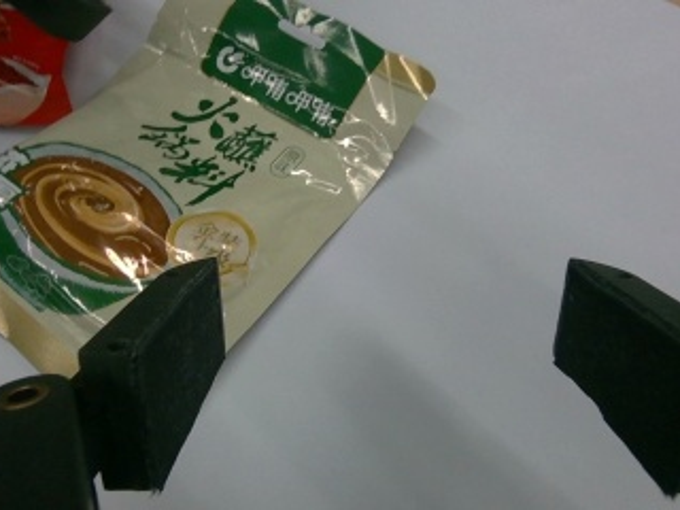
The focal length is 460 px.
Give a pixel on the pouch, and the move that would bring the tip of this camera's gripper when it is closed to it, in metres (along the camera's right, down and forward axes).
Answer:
(164, 181), offset (-0.074, -0.033, 0.054)

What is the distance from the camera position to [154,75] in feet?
0.667

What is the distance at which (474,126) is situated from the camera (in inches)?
8.49

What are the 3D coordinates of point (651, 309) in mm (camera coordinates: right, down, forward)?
(51, 9, 74)

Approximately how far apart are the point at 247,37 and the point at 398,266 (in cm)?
12.5

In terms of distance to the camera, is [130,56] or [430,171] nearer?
[430,171]

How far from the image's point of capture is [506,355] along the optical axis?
154 mm

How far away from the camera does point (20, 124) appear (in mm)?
187

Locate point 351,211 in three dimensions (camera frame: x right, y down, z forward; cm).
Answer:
(0.5, -1.7, 18.2)

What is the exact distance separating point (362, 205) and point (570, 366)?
10.8 centimetres

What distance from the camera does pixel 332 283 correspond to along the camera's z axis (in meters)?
0.164

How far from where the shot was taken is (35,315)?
14.2cm

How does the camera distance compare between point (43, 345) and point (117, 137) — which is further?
point (117, 137)

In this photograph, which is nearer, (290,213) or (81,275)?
(81,275)

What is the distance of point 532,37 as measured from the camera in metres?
0.261

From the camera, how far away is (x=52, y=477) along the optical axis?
4.8cm

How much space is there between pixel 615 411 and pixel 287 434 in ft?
0.289

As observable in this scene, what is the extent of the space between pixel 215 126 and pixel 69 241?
7.5 cm
